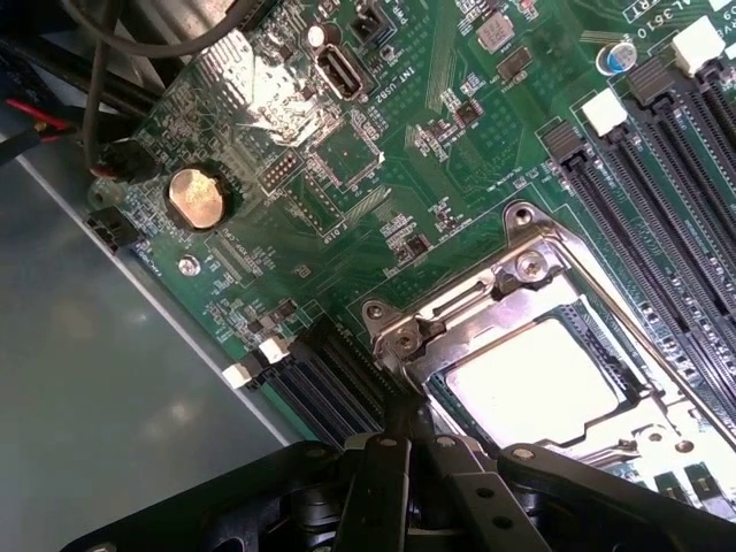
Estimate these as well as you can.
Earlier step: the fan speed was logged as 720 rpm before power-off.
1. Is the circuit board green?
Yes, the circuit board is green.
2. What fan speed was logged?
The logged fan speed was 720 rpm.
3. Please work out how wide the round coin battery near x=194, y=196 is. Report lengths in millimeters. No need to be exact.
21 mm.
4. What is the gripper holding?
The gripper does not appear to be holding anything.
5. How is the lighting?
Bright, with strong glare on shiny metal
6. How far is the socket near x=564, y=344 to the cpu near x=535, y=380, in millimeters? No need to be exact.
15 mm.
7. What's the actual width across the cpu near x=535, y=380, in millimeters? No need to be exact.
41 mm.
